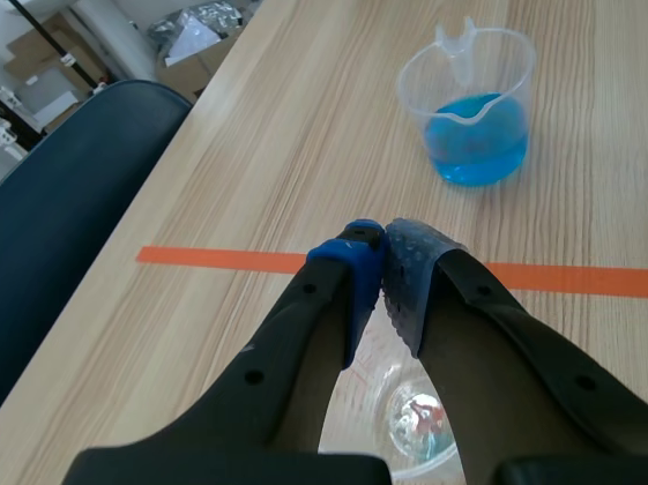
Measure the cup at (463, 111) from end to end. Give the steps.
Actual span ≈ 12.6 cm
Edges: (457, 183), (471, 18)
Apparent span = √((471 - 457)² + (183 - 18)²) = 166 px
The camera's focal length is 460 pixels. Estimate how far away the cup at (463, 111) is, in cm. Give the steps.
Distance from the camera = focal length · actual span / apparent span = 460 · 12.6 / 166 = 34.9 cm
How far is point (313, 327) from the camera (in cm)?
8.1
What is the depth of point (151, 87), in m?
0.609
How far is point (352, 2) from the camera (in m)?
0.627
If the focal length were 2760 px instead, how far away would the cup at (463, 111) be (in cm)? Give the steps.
Distance from the camera = focal length · actual span / apparent span = 2760 · 12.6 / 166 = 209.5 cm
